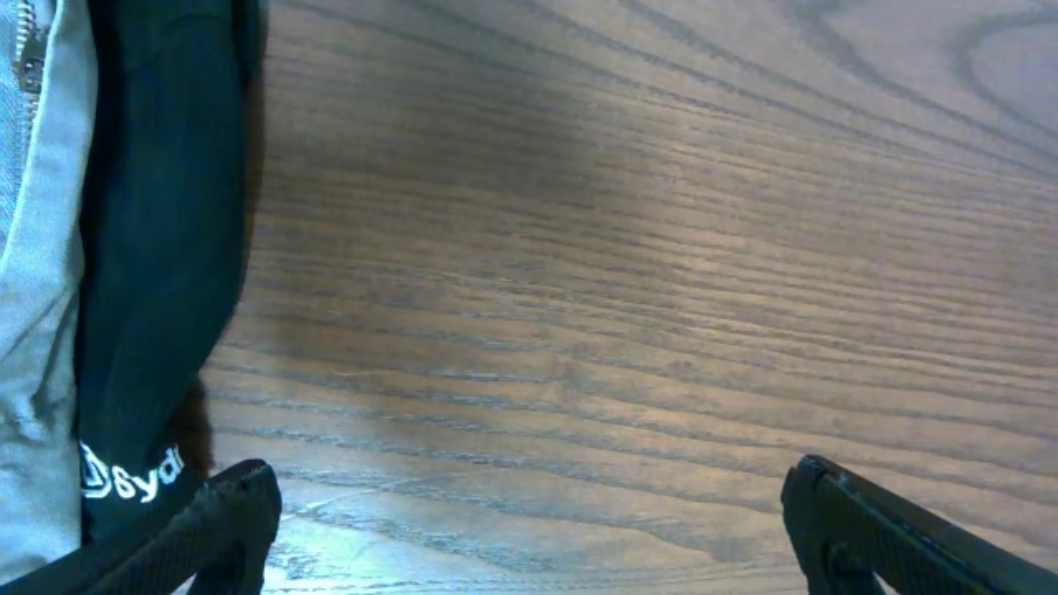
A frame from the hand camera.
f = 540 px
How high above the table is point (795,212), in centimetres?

0.0 cm

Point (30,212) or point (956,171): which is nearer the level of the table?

Point (956,171)

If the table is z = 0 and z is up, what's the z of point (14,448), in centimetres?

2.6 cm

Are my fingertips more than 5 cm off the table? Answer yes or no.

Yes

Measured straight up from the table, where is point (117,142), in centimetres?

1.5 cm

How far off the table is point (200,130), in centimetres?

1.7 cm

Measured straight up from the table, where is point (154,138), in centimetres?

1.7 cm

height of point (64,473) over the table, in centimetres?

1.9 cm

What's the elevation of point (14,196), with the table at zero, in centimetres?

3.2 cm

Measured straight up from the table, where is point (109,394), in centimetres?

2.3 cm

